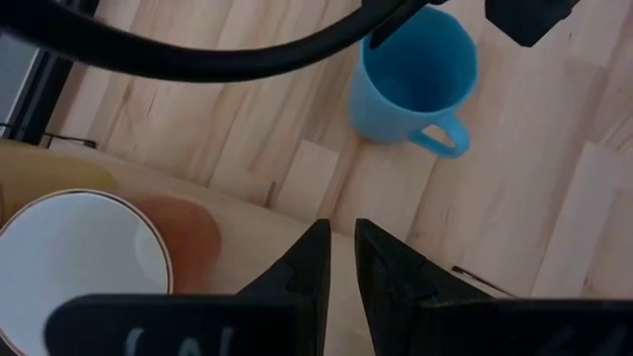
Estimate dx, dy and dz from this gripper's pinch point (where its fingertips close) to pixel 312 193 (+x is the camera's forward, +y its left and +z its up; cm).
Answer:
(21.6, 1.7, 0.7)

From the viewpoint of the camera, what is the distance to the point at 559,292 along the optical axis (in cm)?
32.1

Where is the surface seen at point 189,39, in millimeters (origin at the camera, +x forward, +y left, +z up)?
(333, 135, 149)

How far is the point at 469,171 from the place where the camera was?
32.7 centimetres

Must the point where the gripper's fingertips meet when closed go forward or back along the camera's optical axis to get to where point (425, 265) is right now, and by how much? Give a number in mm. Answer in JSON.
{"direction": "back", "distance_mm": 38}

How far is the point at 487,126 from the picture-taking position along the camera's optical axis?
329mm

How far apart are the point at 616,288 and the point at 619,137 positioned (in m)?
0.154

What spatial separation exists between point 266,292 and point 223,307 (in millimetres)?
27

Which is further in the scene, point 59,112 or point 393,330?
point 59,112

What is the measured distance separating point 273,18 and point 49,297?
30.1 cm

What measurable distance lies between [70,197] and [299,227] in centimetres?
16.3

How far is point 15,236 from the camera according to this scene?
15.9 cm

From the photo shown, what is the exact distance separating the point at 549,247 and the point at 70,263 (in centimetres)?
39.6

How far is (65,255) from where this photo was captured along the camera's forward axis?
0.159m

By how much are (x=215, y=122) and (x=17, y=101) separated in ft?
0.627

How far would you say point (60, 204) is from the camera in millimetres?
161

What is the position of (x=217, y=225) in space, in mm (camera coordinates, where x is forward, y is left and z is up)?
(278, 88, -39)

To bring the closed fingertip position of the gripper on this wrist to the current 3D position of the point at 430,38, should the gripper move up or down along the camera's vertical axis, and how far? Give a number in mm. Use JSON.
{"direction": "up", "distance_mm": 136}

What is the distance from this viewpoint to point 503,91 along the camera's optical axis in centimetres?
33.1

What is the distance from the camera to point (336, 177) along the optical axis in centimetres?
32.6

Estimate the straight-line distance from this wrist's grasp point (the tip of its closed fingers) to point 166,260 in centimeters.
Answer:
10.3

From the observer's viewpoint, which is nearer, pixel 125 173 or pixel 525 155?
pixel 125 173

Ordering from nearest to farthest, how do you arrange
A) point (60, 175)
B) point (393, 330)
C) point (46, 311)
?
point (393, 330)
point (46, 311)
point (60, 175)

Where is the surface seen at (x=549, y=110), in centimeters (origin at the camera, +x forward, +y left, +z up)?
(33.0, -24.0, 7.4)

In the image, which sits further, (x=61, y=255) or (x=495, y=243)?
(x=495, y=243)

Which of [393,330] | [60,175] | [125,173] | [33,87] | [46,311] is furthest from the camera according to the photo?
[33,87]

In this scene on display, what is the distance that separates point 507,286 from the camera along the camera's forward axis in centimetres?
32.1
